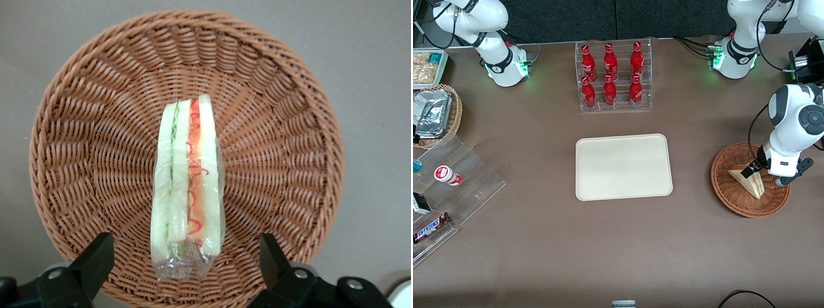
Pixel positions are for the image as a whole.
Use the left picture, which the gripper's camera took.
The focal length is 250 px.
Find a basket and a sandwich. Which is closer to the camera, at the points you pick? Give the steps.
Basket: pixel (276, 161), depth ≈ 26.7 cm
Sandwich: pixel (187, 186), depth ≈ 18.2 cm
Compare the depths: 18.2 < 26.7
Answer: sandwich
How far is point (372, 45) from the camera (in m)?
0.262
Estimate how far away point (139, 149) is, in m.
0.270
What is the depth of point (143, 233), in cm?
28.5
